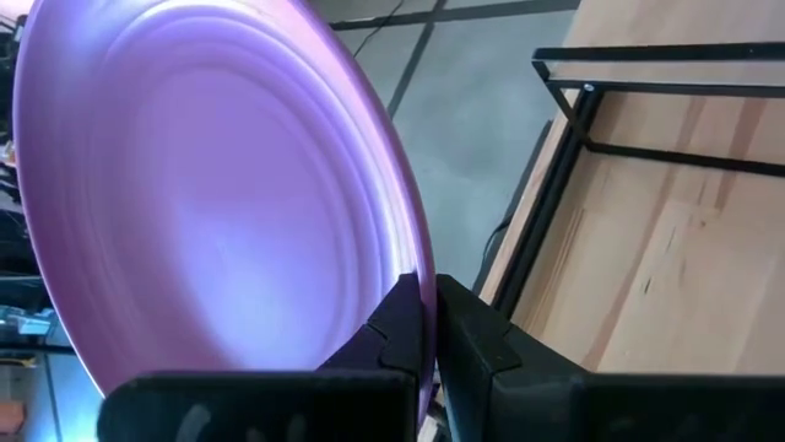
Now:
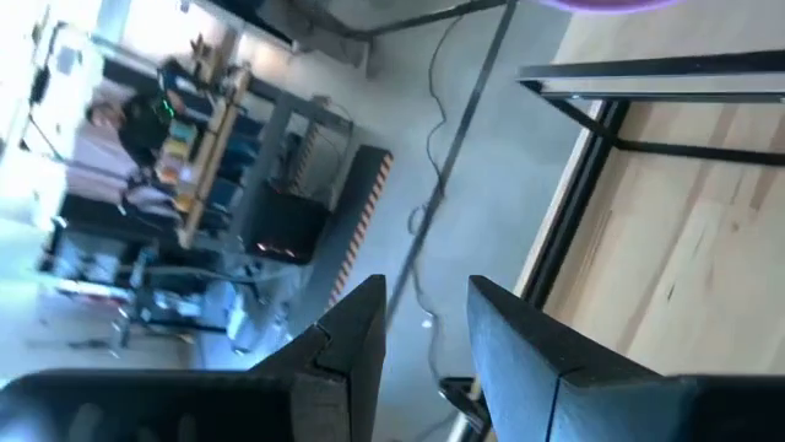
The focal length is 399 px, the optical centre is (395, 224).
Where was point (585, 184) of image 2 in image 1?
[558, 182]
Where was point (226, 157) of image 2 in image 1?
hidden
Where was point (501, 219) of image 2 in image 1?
hidden
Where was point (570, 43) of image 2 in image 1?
[579, 33]
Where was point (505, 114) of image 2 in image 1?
[423, 126]
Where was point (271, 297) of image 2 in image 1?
hidden
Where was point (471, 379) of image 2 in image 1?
[434, 384]
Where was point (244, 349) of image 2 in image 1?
hidden
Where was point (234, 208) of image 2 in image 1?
hidden
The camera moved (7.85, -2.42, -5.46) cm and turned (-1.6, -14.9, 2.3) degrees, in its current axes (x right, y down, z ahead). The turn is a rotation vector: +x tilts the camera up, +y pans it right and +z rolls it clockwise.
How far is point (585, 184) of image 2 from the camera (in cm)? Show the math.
In image 1: (558, 182)
Lens distortion: small
Without the rotation = (558, 182) rotated by (1.6, 14.9, -2.3) degrees = (695, 153)
Parallax in x = 695 - 585 = 110 px
Pixels from centre = 695 - 395 = 300 px
Depth = (focal length × move right - pixels from centre × move ahead) / parallax = (399 × 7.85 - 300 × (-5.46)) / 110 = (3132.15 - (-1638)) / 110 = 4770.15 / 110 = 43.4 cm
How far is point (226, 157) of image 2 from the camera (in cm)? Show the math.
In image 1: hidden, so can't triangulate
Estimated depth ≈ 277.3 cm
